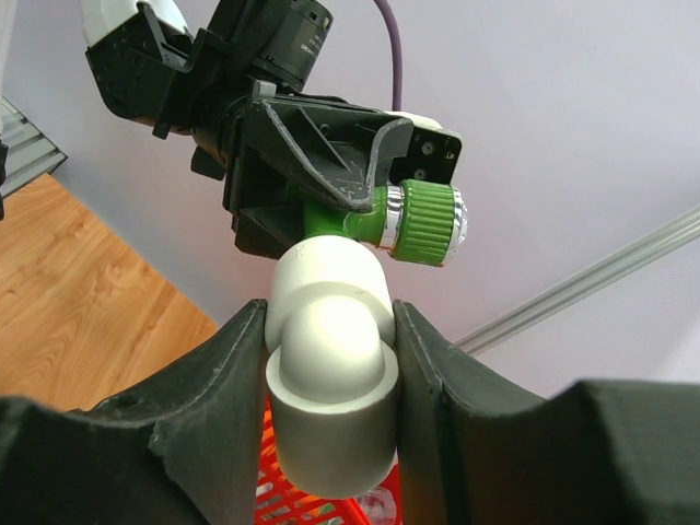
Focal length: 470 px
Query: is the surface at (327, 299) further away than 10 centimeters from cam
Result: Yes
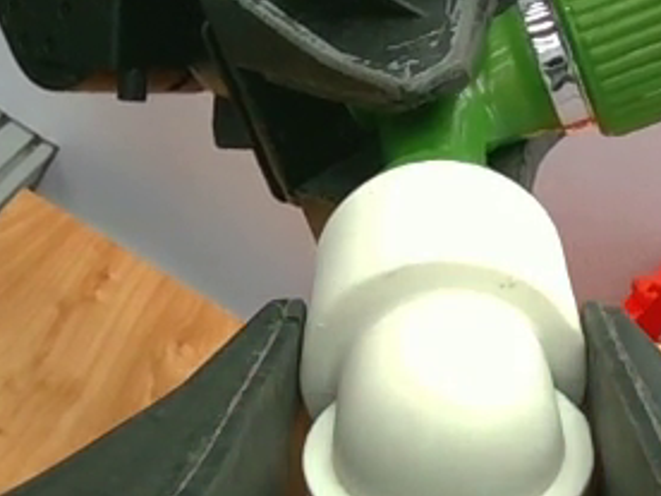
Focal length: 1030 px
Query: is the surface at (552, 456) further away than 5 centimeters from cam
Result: Yes
